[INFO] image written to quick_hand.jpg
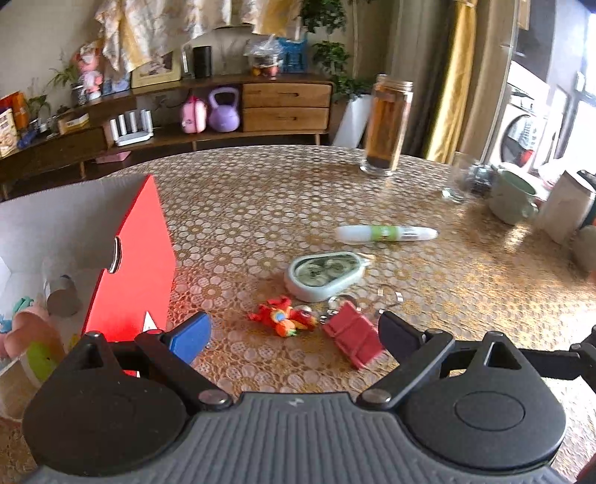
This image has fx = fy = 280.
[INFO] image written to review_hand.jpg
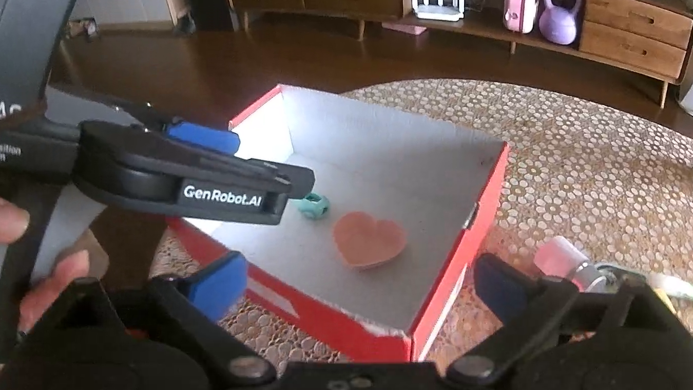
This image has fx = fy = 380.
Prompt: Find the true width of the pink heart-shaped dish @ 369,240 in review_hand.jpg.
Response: Best guess: 2.8 in.

